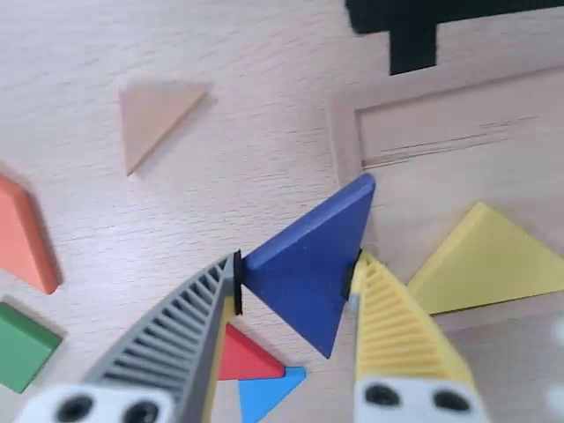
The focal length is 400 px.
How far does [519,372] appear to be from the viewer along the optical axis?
0.21 metres

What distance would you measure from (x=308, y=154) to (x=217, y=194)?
0.04 metres

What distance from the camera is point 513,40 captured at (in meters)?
0.15

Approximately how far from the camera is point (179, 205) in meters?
0.18

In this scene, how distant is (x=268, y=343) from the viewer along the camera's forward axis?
0.20 meters

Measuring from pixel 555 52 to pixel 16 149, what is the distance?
0.732 ft

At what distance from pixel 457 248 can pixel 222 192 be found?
4.12 inches

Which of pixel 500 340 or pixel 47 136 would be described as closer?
pixel 47 136

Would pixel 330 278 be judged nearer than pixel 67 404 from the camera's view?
No

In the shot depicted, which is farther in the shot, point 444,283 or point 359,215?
point 444,283

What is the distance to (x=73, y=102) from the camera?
166 millimetres

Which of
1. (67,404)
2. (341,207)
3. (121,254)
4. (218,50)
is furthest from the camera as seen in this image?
(121,254)

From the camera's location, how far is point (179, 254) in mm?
186

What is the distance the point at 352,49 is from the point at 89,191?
0.413 ft

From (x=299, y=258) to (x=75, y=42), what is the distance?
0.12 meters

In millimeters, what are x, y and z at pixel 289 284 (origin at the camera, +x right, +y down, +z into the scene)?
(5, 24, 125)

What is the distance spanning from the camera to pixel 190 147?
170mm

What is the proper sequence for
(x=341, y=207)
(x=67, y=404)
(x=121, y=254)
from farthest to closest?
1. (x=121, y=254)
2. (x=341, y=207)
3. (x=67, y=404)

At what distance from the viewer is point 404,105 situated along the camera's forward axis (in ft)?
0.53

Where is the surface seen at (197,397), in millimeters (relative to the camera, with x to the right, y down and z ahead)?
(-15, 37, 79)

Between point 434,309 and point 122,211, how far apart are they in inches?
5.86

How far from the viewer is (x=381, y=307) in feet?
0.35

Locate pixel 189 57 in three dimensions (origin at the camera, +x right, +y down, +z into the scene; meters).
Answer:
(-0.033, -0.059, 0.159)
